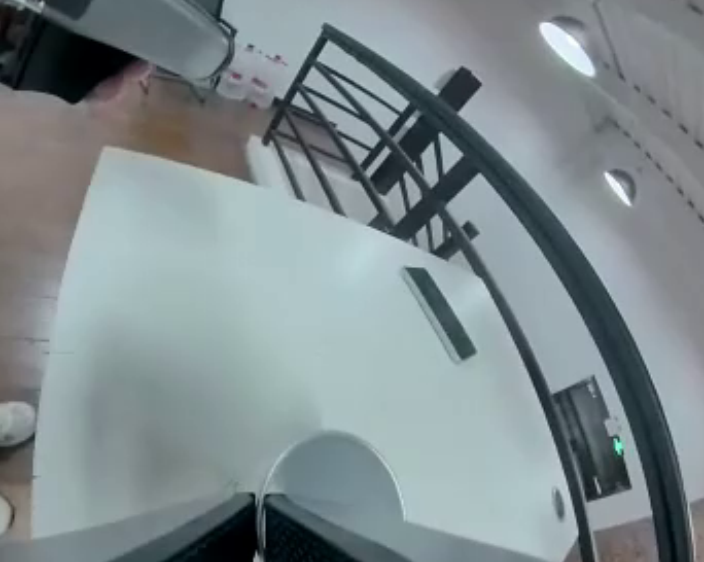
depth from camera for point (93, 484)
0.105 m from the camera.

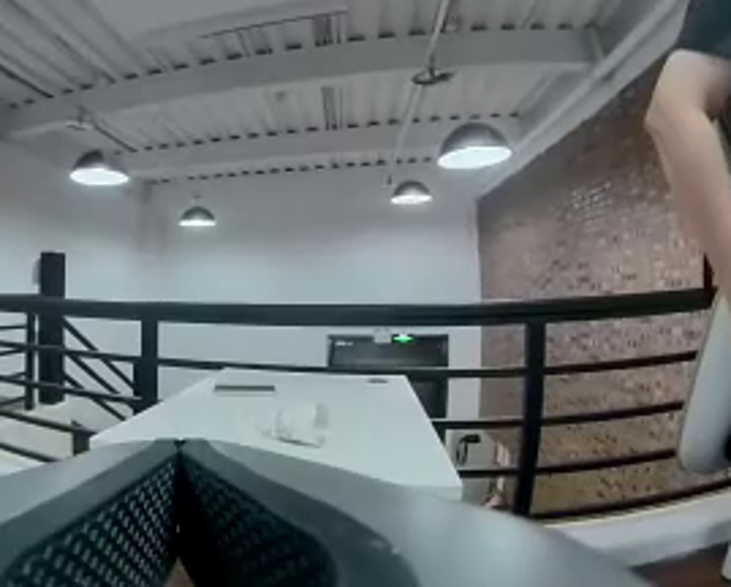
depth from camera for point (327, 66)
3.044 m from the camera.

